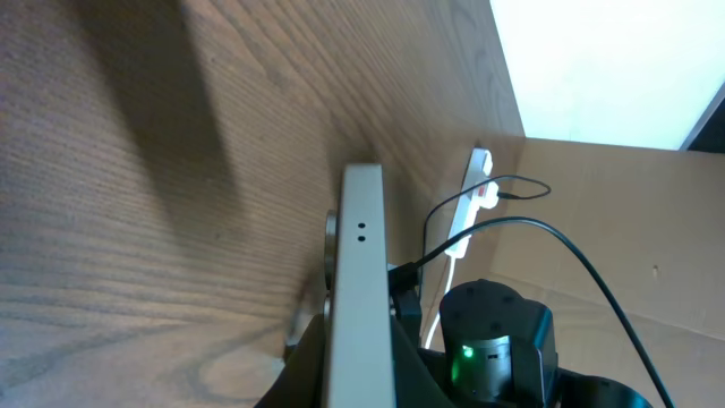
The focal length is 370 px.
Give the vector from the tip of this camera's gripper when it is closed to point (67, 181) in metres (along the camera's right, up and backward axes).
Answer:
(-0.145, 0.045, -0.083)

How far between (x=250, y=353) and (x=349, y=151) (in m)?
0.205

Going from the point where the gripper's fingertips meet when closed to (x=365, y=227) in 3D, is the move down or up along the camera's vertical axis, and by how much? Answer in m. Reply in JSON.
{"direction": "up", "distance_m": 0.028}

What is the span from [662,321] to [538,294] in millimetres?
264

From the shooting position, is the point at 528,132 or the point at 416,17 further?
the point at 528,132

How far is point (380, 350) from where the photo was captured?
7.0cm

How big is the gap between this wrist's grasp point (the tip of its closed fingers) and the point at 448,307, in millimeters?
177

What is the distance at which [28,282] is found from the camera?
0.571 ft

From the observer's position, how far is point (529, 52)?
71.9 centimetres

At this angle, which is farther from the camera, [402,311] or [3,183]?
[402,311]

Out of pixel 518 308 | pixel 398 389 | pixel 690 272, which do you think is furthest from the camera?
pixel 690 272

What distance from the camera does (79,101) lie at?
0.175 metres

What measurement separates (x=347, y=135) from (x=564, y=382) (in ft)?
0.903

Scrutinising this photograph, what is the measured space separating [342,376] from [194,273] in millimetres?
216

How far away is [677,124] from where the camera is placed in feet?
2.674

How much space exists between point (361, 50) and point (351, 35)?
20mm

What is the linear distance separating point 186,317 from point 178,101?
0.470 feet

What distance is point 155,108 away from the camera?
0.673 feet

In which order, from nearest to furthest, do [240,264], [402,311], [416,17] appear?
[240,264] → [402,311] → [416,17]

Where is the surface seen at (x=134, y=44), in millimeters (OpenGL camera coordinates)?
(-120, 83, -189)

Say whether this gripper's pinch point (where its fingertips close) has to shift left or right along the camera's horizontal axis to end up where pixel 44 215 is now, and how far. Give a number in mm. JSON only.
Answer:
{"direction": "left", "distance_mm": 152}

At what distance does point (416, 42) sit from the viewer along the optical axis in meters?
0.433

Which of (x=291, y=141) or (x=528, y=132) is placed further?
(x=528, y=132)

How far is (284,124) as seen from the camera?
0.289m

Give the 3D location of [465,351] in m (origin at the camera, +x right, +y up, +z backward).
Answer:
(0.063, -0.093, -0.233)

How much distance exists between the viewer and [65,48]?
0.166m

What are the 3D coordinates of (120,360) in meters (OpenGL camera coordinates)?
(-0.147, -0.094, -0.218)
